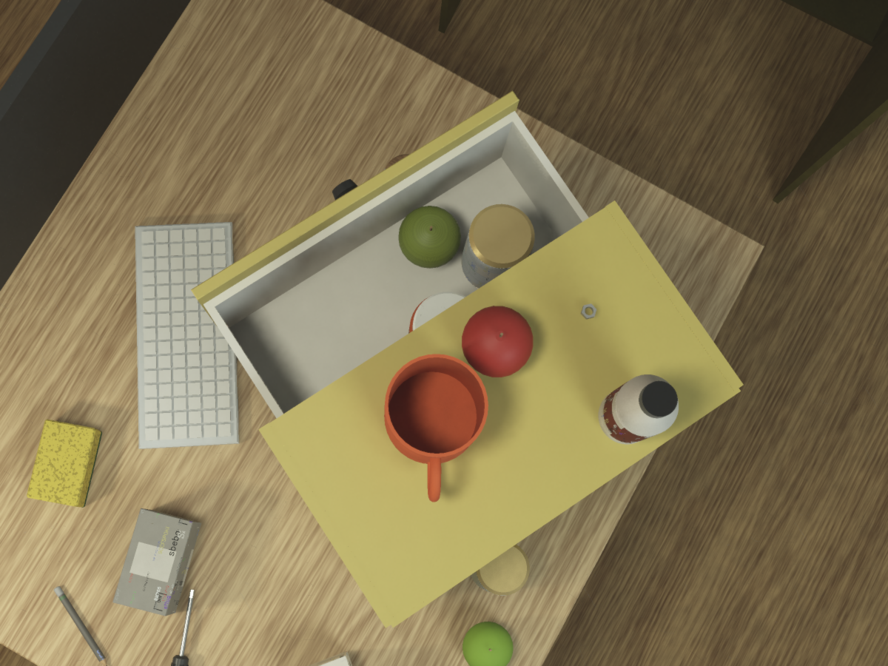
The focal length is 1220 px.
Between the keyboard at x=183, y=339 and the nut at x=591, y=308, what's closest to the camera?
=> The nut.
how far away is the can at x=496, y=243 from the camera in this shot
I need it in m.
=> 1.21 m.
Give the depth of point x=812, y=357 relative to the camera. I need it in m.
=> 2.56 m.
